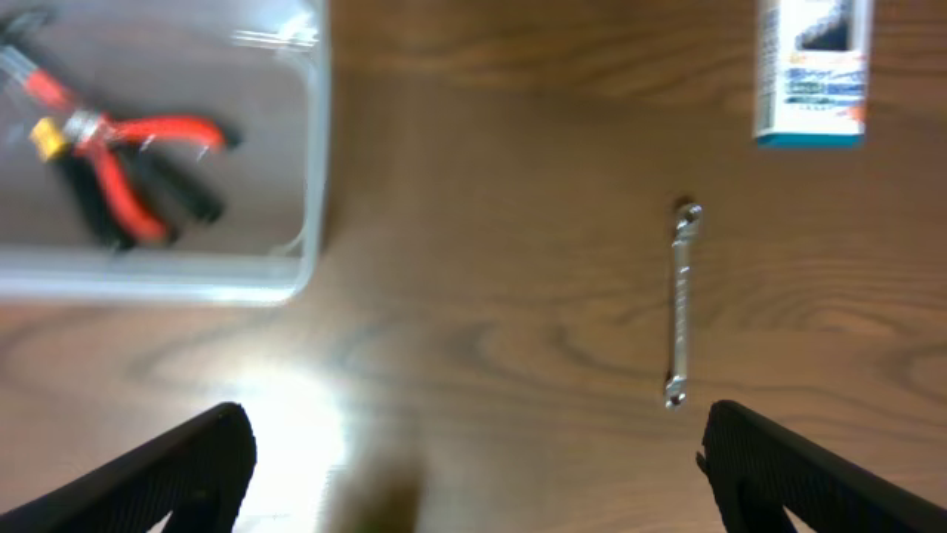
Q1. If arms enter from the left and right edges of the photo and the nearer arm always does the grasp, should the right arm take the container at (222, 58)?
A1. no

Q2. Were the container at (222, 58) exchanged with an item placed at the very middle of the picture, in which direction, right or left, would the item be carried?
A2. left

